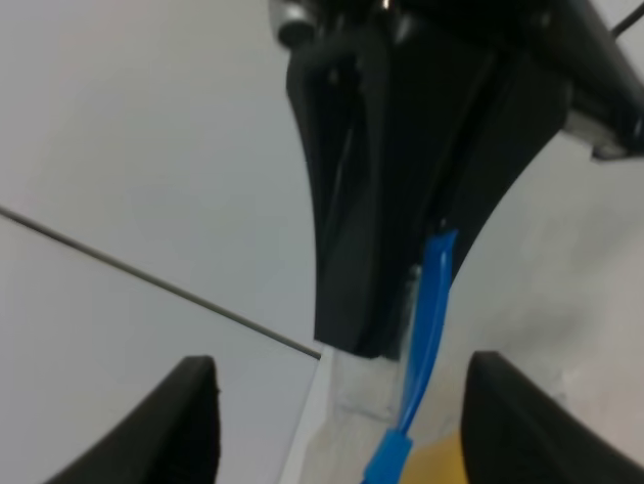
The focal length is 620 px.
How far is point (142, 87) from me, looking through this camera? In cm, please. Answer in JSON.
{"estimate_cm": 50.6}
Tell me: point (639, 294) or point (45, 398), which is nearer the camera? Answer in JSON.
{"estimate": "point (639, 294)"}
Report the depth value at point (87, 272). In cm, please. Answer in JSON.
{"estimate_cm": 50.0}
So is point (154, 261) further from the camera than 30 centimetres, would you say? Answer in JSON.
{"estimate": true}
